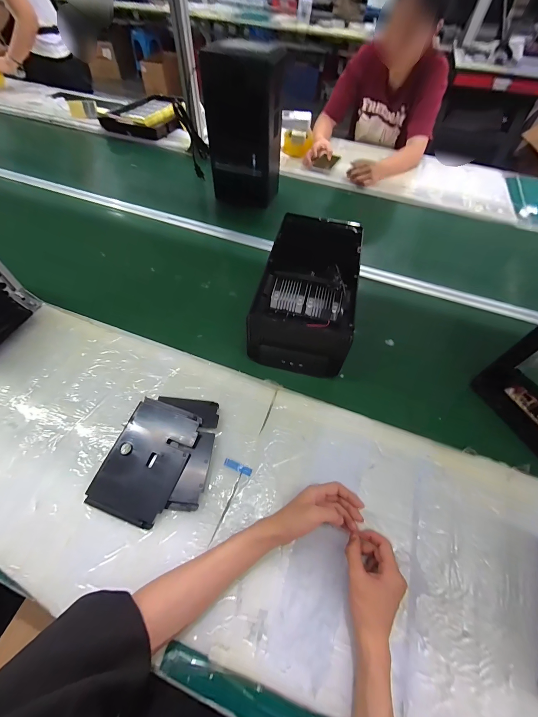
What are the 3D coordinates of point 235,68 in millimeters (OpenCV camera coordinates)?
(-82, -714, 711)

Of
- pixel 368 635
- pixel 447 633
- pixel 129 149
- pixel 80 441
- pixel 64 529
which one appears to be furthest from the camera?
pixel 129 149

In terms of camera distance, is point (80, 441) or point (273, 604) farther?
point (80, 441)

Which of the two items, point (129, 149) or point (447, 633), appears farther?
point (129, 149)

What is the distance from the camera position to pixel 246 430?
0.528 meters

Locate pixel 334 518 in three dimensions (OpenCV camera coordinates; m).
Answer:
(0.090, 0.218, 0.396)

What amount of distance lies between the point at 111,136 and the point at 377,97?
111.1cm

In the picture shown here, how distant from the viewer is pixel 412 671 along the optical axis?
370 millimetres

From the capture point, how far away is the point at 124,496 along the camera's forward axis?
45.6 centimetres

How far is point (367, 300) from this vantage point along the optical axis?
690 millimetres

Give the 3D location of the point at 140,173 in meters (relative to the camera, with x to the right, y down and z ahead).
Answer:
(-0.575, -0.825, 1.290)

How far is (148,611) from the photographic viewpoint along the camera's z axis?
0.352 m

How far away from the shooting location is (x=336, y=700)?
355 millimetres

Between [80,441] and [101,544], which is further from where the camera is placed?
[80,441]

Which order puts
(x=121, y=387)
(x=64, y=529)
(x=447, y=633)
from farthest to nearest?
(x=121, y=387), (x=64, y=529), (x=447, y=633)

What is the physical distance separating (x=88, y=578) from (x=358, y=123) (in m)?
1.710

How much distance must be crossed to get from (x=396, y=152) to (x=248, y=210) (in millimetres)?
638

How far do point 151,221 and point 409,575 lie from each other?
1.051m

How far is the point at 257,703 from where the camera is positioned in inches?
14.17

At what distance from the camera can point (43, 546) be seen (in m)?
0.427

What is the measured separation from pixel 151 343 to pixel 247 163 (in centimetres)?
66.5

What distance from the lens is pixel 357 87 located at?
3.887 feet

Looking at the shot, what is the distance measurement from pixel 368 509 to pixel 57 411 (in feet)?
1.902
